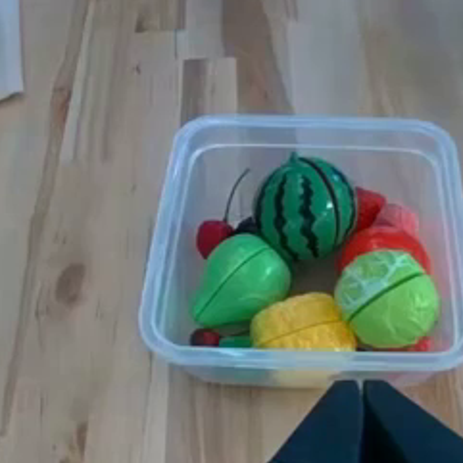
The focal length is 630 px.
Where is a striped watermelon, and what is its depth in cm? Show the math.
Position in the image: (306, 194)
Endpoints: (271, 173), (341, 243)
Apparent size = √((341 - 271)² + (243 - 173)²) = 99 px
Real size ≈ 6.1 cm
Depth = focal length × real size / apparent size = 630 × 6.1 / 99 = 38.8 cm
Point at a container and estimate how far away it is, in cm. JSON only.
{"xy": [396, 154], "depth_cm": 39.1}
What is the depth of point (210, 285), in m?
0.350
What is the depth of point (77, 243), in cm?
41.5
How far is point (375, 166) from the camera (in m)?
0.400
